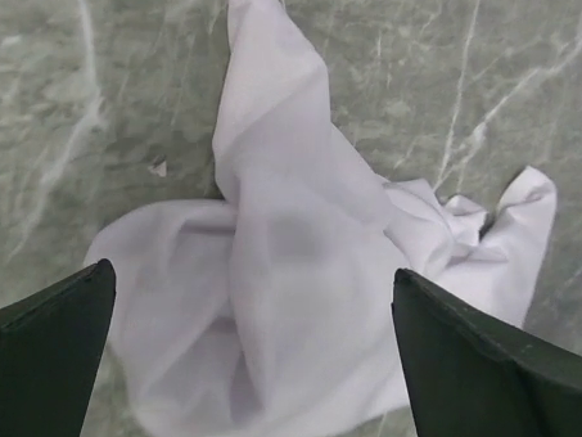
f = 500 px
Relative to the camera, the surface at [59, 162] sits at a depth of 234 millimeters.
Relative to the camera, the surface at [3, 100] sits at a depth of 219 millimeters.
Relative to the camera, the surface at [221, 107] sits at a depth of 264 millimeters.
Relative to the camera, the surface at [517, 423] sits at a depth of 75 millimeters.
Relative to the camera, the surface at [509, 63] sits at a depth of 375 millimeters.
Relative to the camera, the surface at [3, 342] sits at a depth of 88 millimeters.
